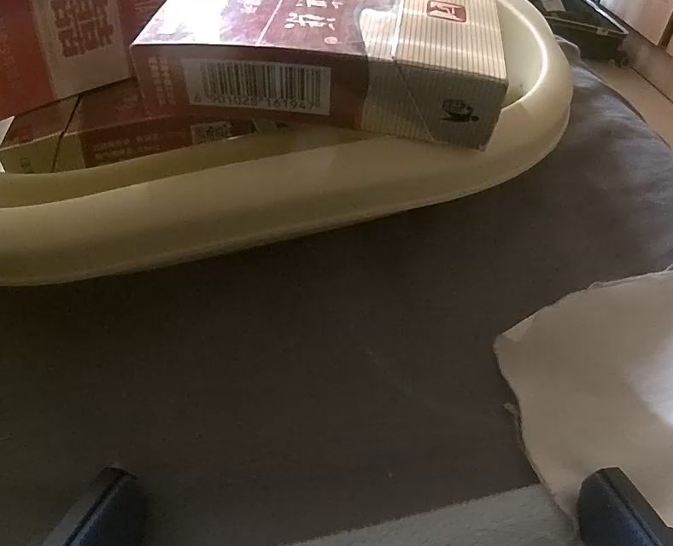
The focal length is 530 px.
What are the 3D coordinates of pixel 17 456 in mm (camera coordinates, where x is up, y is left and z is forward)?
(-43, 79, 107)

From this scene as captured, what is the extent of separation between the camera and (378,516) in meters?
0.10

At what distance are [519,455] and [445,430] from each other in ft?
0.06

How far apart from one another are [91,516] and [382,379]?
0.07 meters

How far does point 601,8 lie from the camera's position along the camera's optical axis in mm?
1653

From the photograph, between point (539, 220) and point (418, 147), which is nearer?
point (418, 147)

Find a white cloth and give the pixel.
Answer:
[654, 422]

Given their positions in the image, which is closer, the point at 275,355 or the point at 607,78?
the point at 275,355

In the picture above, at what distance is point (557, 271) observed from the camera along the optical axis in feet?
0.48

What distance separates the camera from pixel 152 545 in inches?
3.81

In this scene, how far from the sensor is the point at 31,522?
0.10 m

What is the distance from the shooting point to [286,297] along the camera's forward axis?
0.465 feet

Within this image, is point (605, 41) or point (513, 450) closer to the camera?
point (513, 450)

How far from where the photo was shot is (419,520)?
102 mm

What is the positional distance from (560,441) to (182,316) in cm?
10.1

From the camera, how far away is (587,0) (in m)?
1.55

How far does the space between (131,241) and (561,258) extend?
0.393 ft

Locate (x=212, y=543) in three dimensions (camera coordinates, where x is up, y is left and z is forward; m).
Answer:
(-0.055, 0.026, 0.097)
